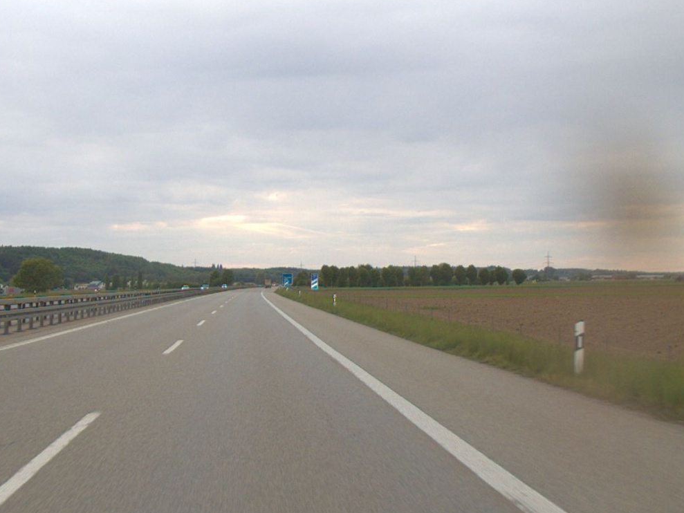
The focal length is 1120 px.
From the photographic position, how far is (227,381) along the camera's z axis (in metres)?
17.9

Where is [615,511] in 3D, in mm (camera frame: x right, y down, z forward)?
(1881, 1686, 7813)

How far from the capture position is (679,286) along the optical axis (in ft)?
46.7

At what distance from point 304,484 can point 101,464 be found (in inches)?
76.7

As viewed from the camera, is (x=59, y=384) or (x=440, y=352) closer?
(x=59, y=384)

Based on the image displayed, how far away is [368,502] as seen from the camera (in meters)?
7.98

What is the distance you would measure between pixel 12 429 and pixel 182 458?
2602 mm

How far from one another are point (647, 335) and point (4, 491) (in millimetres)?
60163

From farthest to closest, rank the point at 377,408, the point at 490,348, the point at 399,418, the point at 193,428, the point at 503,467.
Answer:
1. the point at 490,348
2. the point at 377,408
3. the point at 399,418
4. the point at 193,428
5. the point at 503,467

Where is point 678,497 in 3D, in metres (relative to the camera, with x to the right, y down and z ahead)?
(2.49, 1.71, 8.44)

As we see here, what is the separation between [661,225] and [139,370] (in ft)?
30.8

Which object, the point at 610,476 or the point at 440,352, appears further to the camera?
the point at 440,352

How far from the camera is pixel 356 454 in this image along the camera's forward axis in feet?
33.9

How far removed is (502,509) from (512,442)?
356cm

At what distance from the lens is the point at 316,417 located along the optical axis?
13024mm

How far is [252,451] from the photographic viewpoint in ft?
33.7

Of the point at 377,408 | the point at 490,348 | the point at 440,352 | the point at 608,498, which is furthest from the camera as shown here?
the point at 440,352

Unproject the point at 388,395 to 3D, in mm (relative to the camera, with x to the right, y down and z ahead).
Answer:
(643, 1867, 15678)

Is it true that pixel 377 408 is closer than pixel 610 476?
No

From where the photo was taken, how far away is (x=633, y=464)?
1005 centimetres

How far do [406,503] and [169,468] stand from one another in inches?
94.1

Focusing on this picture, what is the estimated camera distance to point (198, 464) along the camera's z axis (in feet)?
31.3

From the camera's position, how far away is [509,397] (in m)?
16.0
